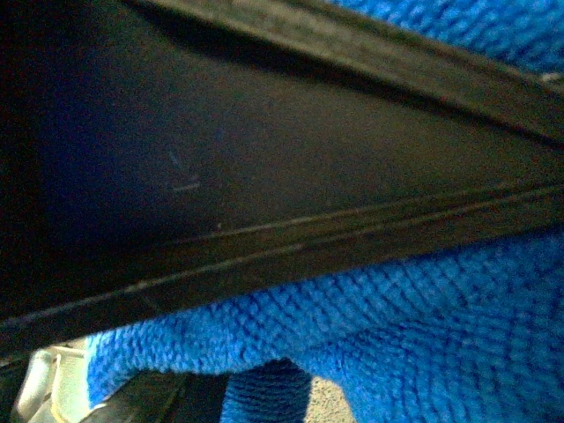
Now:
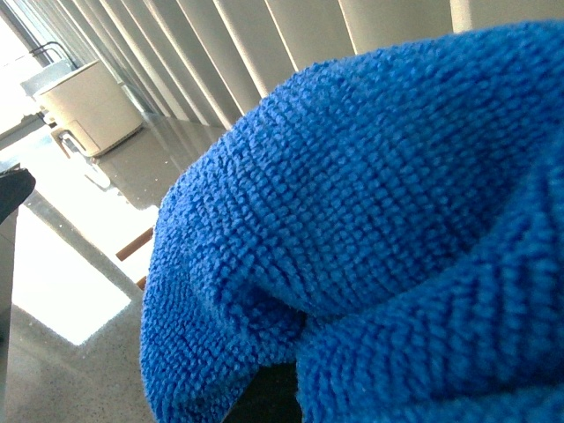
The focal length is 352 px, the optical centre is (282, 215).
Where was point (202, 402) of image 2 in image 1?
moved
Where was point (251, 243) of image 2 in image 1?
moved
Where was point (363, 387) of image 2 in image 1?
on the gripper
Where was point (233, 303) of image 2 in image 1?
moved
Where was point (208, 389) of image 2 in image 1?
moved
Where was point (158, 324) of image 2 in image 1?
moved
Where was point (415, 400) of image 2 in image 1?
on the gripper
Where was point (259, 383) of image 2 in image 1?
on the gripper
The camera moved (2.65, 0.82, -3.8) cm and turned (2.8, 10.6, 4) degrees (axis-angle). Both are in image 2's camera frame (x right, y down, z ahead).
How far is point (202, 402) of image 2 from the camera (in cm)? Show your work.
Match in image 1: it moved, so can't triangulate
Depth by eye ≈ 7.8 cm
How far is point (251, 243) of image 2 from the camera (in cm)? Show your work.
Match in image 1: it moved, so can't triangulate
Depth by eye ≈ 6.5 cm
